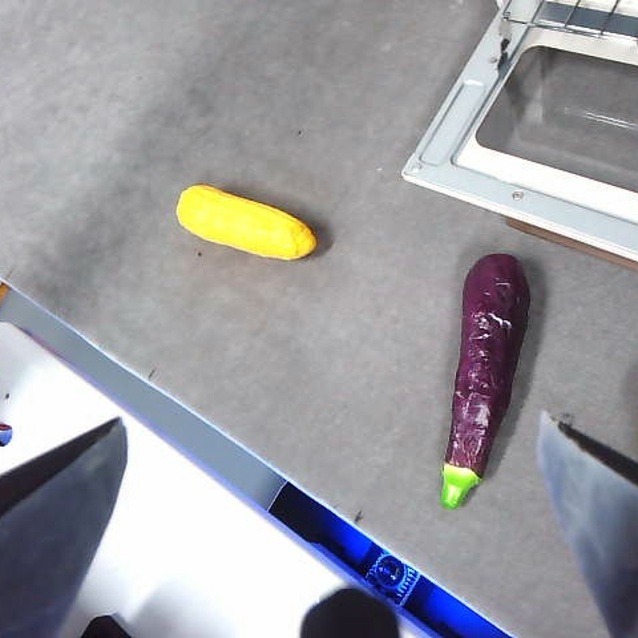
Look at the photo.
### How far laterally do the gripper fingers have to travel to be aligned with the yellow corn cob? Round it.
Laterally, the yellow corn cob lies away from the gripper tips by 10 centimeters to the left.

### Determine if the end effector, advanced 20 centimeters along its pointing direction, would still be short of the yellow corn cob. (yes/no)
Yes

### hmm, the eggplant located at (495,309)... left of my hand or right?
In the photo, the eggplant located at (495,309) is found to the right of the gripper.

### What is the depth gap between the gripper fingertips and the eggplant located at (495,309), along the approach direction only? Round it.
In the pointing direction, the distance still to close between the jaws and the eggplant located at (495,309) is 24 centimeters.

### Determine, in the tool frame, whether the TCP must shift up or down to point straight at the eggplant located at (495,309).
To aim directly at the eggplant located at (495,309), the end effector must shift, in its own frame, down.

